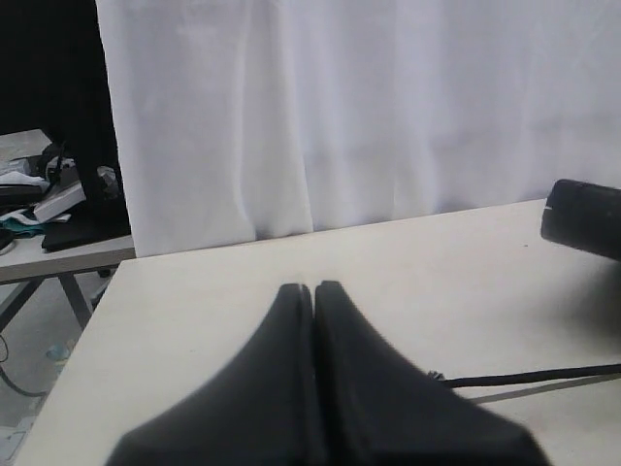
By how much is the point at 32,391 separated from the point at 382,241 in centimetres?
98.5

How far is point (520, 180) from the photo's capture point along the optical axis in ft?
2.398

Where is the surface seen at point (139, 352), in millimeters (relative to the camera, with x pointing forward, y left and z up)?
(490, 172, -144)

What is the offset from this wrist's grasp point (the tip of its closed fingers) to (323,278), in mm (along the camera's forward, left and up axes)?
(470, -17, -51)

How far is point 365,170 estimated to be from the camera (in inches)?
27.38

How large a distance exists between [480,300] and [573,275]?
0.117 meters

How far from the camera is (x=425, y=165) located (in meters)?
0.701

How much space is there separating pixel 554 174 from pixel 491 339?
391 mm

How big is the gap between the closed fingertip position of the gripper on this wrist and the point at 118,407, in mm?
370

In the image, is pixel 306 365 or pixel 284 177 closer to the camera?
pixel 306 365

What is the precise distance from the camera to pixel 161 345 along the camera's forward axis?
49.8 cm

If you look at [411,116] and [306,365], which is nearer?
[306,365]

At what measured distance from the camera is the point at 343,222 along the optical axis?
0.725 meters

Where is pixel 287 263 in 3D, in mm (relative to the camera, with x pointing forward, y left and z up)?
(635, 28, -70)

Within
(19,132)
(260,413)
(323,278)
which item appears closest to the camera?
(260,413)

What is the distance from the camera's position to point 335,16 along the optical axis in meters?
0.612

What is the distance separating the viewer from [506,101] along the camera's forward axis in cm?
68.1

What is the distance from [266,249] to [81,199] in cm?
39.3

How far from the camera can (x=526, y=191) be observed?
0.740 m

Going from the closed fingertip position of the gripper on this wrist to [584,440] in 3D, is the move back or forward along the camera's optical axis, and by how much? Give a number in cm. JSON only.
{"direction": "forward", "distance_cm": 21.9}

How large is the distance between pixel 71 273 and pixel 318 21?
52.6cm

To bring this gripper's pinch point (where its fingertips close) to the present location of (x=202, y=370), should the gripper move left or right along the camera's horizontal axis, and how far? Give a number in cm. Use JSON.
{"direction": "left", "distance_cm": 10.2}

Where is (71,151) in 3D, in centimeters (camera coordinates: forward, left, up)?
(78.6, 38.7, 9.7)

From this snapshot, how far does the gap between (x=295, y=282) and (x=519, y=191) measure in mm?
391

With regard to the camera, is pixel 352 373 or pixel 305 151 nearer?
pixel 352 373

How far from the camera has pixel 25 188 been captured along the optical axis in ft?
3.126

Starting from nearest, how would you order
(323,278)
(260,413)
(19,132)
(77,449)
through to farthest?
(260,413) < (77,449) < (323,278) < (19,132)
